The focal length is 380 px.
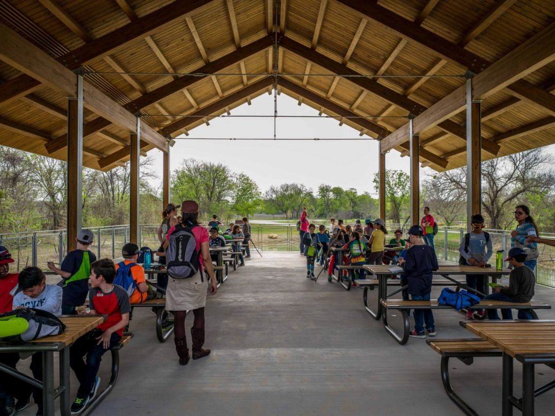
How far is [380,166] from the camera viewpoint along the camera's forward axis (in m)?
15.4

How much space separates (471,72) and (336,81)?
5.35m

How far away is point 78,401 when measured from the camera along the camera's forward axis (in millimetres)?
3059

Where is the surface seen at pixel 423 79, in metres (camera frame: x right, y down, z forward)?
(3.94, -3.47, 10.04)

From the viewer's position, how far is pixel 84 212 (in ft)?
89.1

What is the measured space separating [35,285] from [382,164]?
14.2 meters

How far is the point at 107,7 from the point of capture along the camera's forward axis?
736 centimetres

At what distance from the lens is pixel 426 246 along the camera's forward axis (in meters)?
4.85

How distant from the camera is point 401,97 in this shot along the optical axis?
38.4ft

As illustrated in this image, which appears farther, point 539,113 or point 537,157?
point 537,157

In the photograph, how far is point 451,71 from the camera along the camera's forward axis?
9.29 meters

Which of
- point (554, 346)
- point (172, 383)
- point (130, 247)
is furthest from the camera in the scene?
point (130, 247)

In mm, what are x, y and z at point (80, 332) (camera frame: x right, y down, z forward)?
(-1480, 936, 2863)

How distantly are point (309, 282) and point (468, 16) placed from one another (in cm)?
657

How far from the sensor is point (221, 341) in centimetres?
489

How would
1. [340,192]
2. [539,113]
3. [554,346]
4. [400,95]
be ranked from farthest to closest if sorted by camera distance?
[340,192] → [400,95] → [539,113] → [554,346]

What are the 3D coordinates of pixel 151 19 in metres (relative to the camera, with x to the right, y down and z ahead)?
(-2.60, -3.90, 7.82)

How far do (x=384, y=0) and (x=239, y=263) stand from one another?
8758mm

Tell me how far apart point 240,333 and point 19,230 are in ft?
55.9

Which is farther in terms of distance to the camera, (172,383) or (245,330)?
(245,330)

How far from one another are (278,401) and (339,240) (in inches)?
257

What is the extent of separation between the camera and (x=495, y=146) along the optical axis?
12.1m
